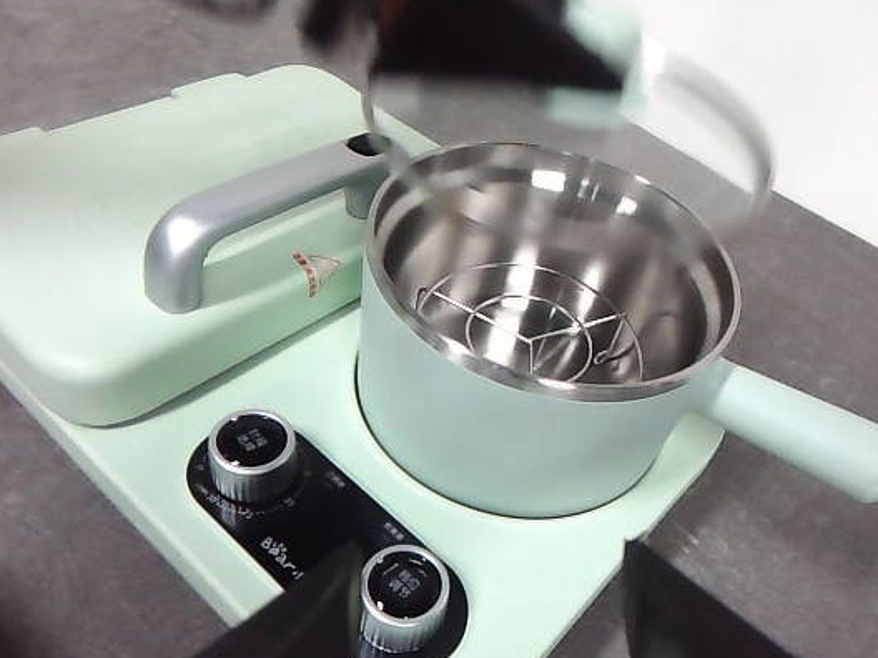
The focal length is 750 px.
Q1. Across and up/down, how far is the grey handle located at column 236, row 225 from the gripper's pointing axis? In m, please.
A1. Left: 0.105 meters, up: 0.023 meters

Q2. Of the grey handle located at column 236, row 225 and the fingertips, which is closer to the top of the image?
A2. The grey handle located at column 236, row 225

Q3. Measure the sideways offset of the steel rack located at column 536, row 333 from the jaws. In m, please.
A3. Right: 0.022 meters

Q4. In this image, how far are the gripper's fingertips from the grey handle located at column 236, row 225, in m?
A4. 0.234 meters

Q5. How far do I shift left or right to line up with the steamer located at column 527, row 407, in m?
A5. Right: 0.013 meters

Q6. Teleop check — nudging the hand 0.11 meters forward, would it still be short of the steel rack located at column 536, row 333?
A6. Yes

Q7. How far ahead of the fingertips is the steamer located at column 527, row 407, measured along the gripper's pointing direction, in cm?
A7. 14.4 centimeters

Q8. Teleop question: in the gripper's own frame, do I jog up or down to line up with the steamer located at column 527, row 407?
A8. Down

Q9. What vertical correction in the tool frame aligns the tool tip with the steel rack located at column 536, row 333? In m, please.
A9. Down: 0.034 meters

